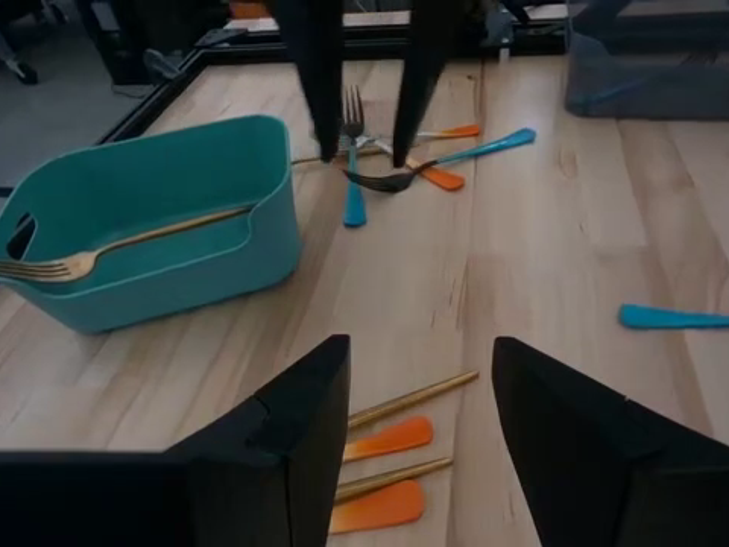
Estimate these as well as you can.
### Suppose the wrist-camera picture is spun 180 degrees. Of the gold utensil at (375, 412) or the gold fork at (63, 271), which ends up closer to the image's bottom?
the gold fork

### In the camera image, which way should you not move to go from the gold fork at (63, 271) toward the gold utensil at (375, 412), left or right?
left

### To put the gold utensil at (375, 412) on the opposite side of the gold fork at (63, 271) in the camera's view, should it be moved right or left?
left

